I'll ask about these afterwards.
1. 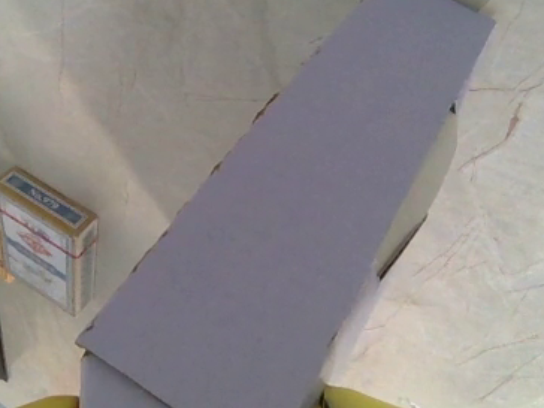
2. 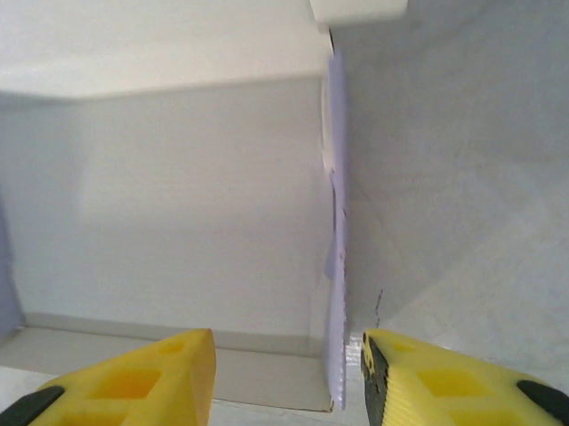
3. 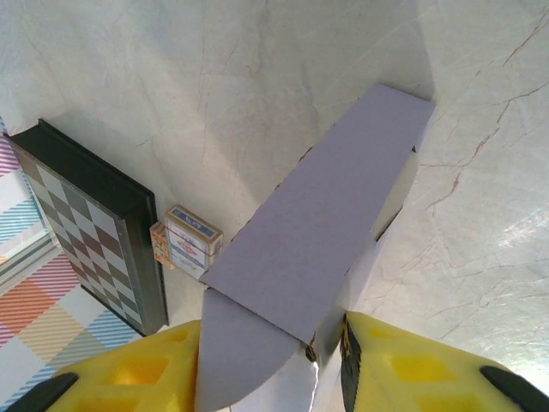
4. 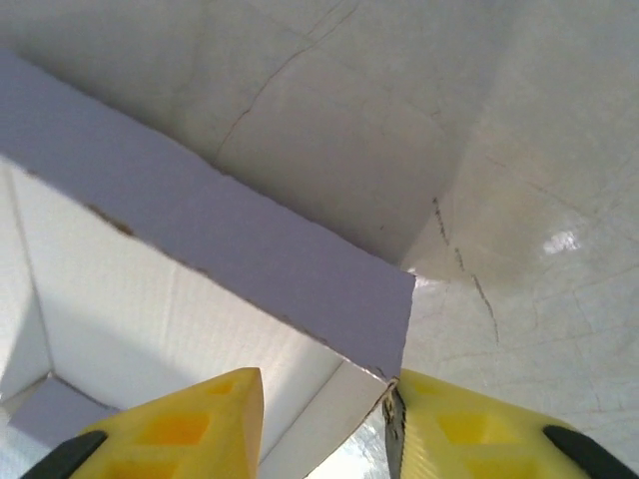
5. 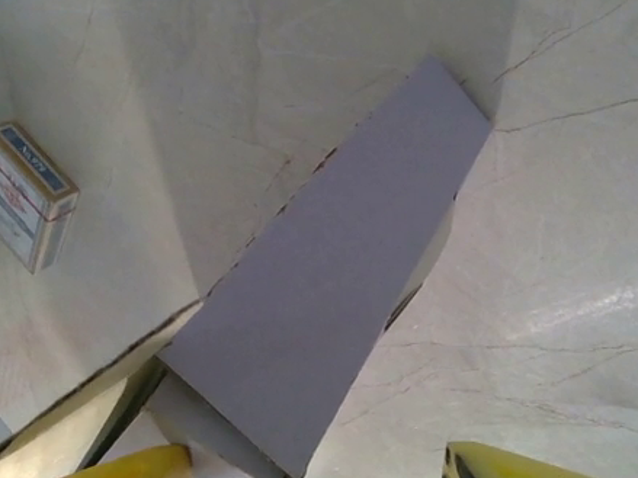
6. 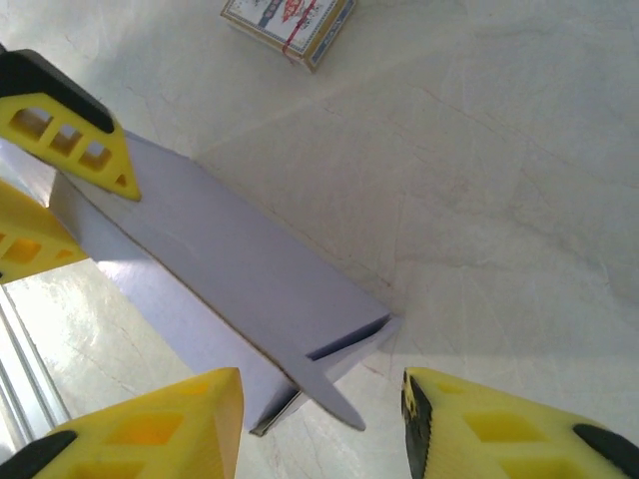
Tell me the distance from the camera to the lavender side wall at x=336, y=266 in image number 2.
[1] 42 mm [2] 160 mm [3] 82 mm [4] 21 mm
[2]
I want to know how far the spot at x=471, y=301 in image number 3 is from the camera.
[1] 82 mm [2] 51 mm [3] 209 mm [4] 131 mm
[3]
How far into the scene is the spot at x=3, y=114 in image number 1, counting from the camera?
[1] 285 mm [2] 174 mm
[1]
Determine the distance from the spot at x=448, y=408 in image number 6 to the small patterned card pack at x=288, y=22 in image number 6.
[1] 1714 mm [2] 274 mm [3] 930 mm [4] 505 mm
[2]
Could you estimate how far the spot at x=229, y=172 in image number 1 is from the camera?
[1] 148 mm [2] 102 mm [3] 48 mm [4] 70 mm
[2]
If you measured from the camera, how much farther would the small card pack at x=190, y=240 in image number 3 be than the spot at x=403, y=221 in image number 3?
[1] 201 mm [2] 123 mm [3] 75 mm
[2]
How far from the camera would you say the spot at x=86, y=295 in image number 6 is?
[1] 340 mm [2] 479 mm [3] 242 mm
[1]
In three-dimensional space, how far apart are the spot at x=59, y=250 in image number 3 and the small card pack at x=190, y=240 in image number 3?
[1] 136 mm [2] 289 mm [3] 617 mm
[3]
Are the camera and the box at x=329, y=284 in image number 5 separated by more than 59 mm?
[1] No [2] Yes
[2]
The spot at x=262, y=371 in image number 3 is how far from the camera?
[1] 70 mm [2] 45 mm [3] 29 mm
[1]
